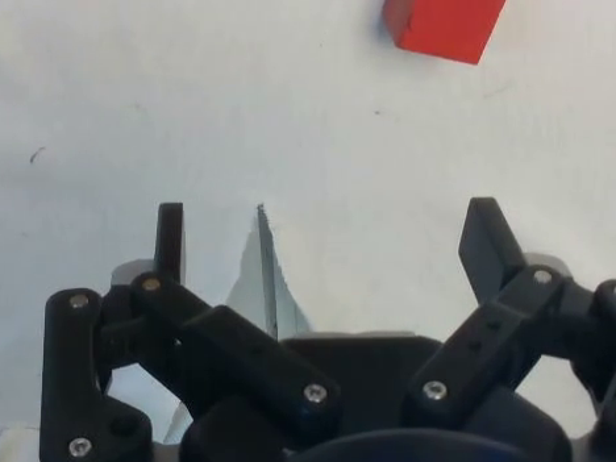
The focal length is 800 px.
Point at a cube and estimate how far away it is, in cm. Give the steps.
Location: (445, 24)
Opposite edges: (386, 32), (492, 32)
Size in pixels = 492 - 386 = 106 px
True size ≈ 5.7 cm
Depth = focal length × true size / size in pixels = 800 × 5.7 / 106 = 43.0 cm
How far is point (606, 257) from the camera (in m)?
0.602
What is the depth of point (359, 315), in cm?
63.7
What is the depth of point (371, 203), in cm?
56.7
